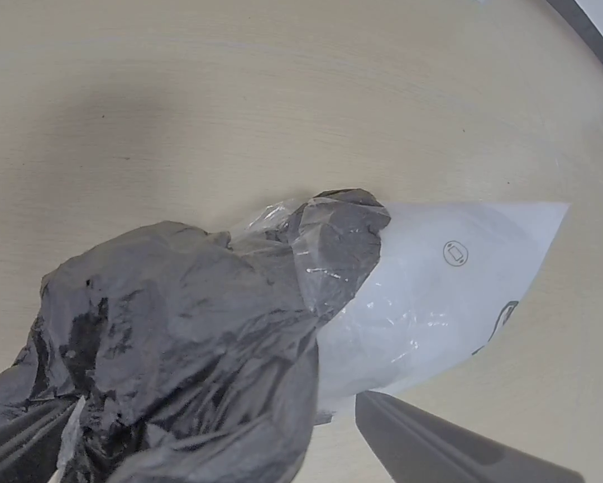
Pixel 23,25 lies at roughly 11.6cm from the camera.
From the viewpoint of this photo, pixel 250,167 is 14.9cm away.
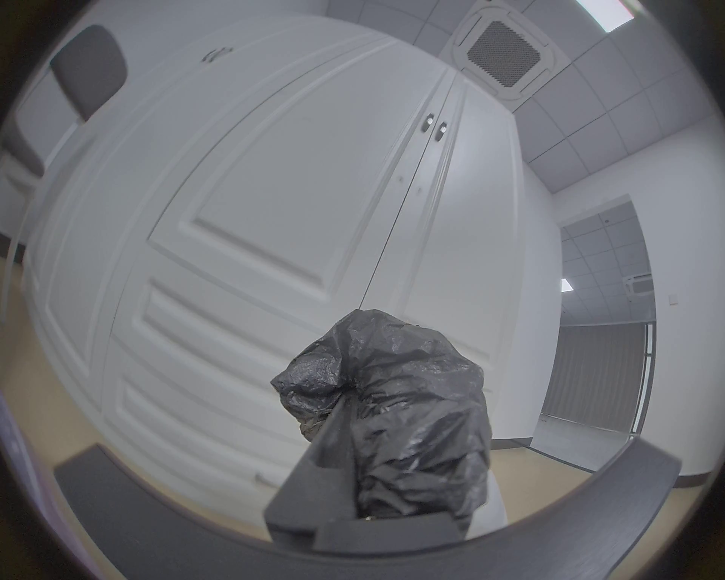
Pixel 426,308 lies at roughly 35.8cm from the camera.
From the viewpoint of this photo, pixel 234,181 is 28.5cm away.
